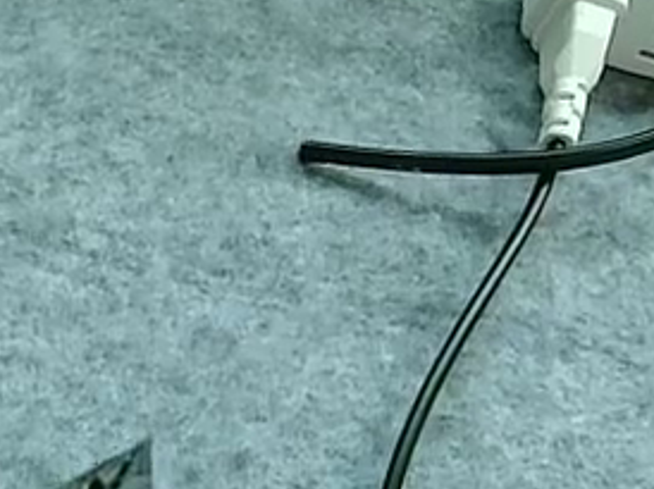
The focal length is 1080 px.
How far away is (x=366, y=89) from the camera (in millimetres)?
253

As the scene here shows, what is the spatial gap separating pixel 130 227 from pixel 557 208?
9.5 centimetres

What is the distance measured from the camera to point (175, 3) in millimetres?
254

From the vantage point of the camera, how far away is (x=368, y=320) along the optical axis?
219 millimetres

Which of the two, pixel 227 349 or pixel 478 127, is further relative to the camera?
pixel 478 127

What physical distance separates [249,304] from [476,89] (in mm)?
83

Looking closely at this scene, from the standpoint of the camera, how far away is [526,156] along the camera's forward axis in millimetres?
233

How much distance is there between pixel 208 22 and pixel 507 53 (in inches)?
2.85

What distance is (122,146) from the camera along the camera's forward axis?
0.751ft

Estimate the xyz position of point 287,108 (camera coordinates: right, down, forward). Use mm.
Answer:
(-9, -30, 245)

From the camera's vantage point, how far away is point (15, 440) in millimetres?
189

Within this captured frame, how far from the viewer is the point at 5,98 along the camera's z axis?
0.750ft

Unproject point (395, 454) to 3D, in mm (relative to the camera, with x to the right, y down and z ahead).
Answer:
(13, 39, 200)

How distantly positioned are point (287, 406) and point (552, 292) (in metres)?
0.07

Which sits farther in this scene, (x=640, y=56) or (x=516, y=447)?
(x=640, y=56)

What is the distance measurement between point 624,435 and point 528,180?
6.1cm

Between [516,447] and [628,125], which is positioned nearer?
[516,447]

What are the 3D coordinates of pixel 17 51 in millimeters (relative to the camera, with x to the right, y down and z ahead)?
(-68, -43, 237)

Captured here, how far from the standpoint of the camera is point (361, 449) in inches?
8.02

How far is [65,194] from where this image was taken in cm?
21.9

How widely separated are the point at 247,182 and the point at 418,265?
0.04 m
